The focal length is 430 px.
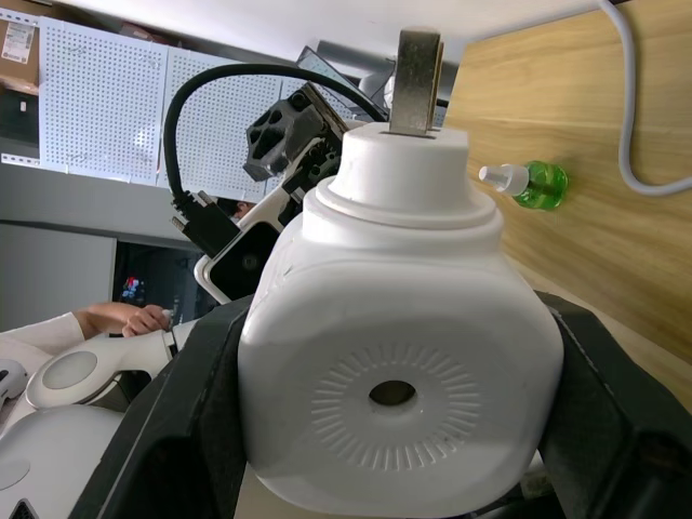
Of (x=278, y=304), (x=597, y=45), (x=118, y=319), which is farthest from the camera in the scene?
(x=118, y=319)

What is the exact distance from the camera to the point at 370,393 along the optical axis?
0.253 feet

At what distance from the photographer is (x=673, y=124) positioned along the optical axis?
0.301 metres

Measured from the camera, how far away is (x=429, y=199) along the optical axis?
67 millimetres

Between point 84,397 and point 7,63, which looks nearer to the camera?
point 84,397

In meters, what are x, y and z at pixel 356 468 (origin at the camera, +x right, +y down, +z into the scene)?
(0.002, 0.040, 0.081)

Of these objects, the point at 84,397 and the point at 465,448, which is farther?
the point at 84,397

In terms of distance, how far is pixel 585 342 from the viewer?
0.070m

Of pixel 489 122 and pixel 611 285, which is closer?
pixel 611 285

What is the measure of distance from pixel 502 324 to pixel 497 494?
4.1 centimetres

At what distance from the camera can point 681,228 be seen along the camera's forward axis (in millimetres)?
285

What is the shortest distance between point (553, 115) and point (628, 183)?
0.136 m

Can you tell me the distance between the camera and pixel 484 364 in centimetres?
6.9

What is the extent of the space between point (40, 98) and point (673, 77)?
1.510 metres

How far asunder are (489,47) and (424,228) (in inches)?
24.58

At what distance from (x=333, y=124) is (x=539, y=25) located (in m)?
0.406

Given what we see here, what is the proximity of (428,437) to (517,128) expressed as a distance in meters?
0.489

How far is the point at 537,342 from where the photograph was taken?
0.223 feet

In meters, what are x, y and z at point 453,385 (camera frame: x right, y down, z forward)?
(0.019, 0.022, 0.072)

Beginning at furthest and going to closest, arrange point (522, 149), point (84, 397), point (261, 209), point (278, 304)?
1. point (522, 149)
2. point (84, 397)
3. point (261, 209)
4. point (278, 304)

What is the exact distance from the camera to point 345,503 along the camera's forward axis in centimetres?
8.3

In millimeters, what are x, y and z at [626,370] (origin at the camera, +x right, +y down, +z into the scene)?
(43, 17, 63)

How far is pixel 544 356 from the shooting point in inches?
2.71
